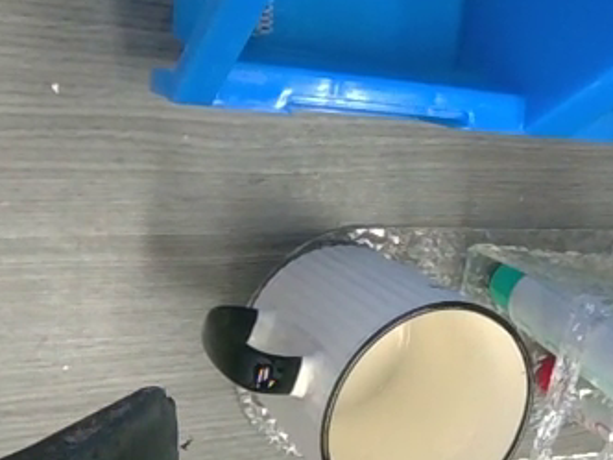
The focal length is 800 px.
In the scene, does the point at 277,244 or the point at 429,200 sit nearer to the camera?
the point at 277,244

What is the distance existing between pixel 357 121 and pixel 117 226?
110mm

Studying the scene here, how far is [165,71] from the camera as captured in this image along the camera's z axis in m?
0.28

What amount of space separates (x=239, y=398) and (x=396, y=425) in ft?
0.32

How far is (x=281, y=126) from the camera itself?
1.120 feet

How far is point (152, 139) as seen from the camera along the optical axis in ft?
1.06

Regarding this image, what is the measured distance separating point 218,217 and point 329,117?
63mm

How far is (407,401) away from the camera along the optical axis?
0.29 m

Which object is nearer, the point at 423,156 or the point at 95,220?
the point at 95,220

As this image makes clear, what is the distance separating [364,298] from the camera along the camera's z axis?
0.29m

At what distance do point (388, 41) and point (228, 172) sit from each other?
0.09m

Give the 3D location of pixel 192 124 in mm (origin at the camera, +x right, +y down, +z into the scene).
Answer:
(-43, -40, 327)

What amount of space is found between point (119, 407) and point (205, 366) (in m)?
0.22

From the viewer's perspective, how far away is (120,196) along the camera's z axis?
323 mm

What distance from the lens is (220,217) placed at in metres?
0.34

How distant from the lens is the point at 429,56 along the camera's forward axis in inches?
14.03

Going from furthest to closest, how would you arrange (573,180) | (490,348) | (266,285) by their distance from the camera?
(573,180), (266,285), (490,348)

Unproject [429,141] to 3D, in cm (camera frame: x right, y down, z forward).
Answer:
(5.7, -4.0, 36.9)

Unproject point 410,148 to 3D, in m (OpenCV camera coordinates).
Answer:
(0.049, -0.037, 0.367)

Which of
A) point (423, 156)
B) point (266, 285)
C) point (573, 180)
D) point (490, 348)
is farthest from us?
point (573, 180)

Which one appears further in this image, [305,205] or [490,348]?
[305,205]

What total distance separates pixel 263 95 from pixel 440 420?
0.14m

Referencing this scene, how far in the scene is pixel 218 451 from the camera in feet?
1.20
